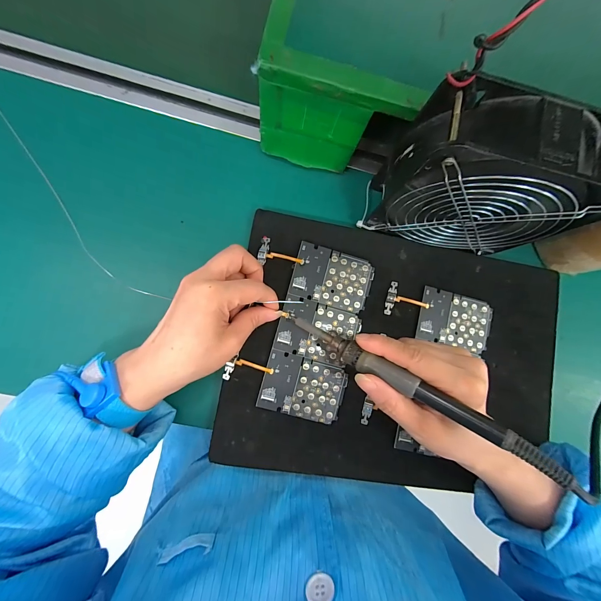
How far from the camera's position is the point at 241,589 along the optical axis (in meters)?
0.184

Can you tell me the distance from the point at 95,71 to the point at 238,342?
0.321 metres

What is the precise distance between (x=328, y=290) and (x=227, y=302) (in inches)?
4.39

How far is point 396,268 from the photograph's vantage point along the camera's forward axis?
29.9cm

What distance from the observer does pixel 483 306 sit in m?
0.304

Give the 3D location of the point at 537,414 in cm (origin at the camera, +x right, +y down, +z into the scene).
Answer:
(25.8, 12.4, 30.7)

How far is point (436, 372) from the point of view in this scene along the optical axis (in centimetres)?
19.2

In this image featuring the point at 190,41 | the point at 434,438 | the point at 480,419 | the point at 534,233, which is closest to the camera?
the point at 480,419

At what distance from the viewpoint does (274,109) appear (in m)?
0.241

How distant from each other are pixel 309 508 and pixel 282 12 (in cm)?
40.5

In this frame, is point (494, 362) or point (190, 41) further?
point (190, 41)

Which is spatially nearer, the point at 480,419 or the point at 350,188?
the point at 480,419

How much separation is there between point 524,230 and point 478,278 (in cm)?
7.8

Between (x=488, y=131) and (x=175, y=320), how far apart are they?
0.820 feet

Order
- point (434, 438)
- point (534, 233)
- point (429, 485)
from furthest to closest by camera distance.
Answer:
point (429, 485) → point (534, 233) → point (434, 438)

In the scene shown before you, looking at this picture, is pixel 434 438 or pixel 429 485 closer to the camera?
pixel 434 438

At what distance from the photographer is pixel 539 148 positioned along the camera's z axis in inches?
6.72

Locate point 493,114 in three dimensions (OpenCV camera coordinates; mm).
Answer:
(125, -120, 182)

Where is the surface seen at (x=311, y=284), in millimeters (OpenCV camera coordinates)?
(11, -16, 284)

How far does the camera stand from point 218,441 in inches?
10.44

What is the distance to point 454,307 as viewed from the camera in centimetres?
29.9

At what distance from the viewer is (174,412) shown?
0.260m

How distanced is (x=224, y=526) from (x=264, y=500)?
4.1 cm
